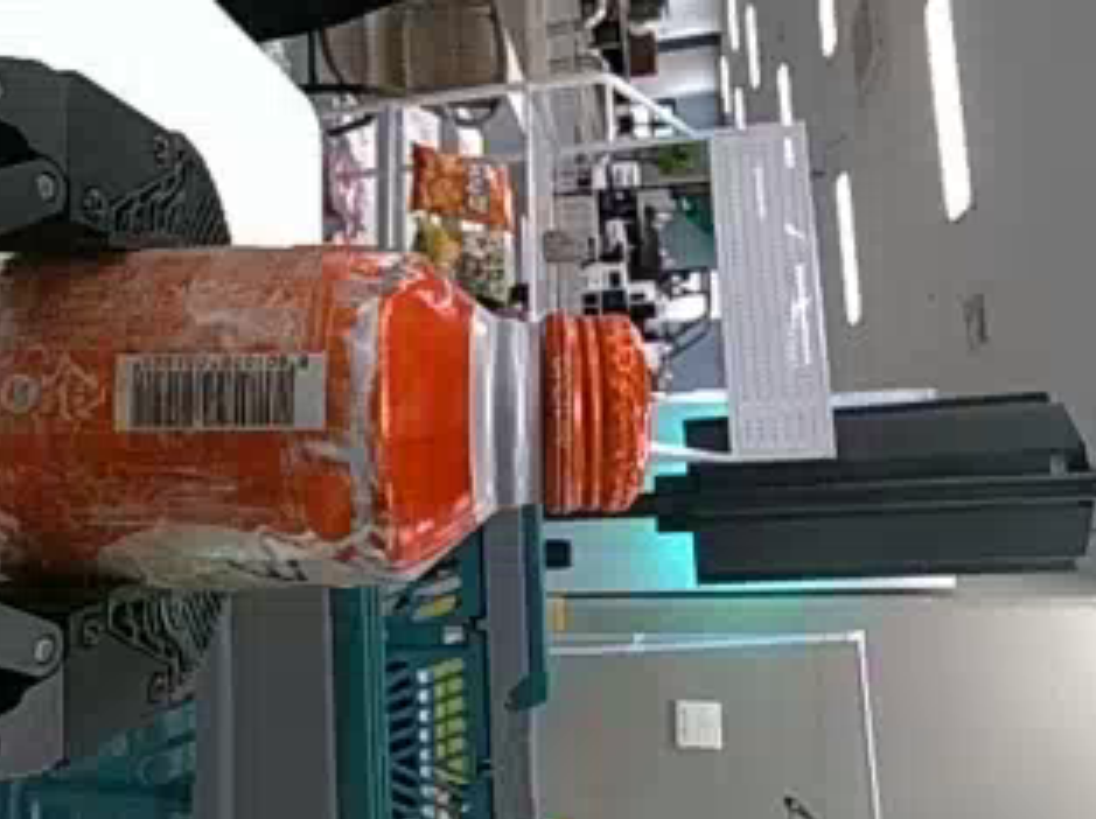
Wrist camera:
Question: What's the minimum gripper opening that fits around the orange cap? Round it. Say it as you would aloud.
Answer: Two centimetres

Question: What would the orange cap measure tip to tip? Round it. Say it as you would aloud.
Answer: Four centimetres

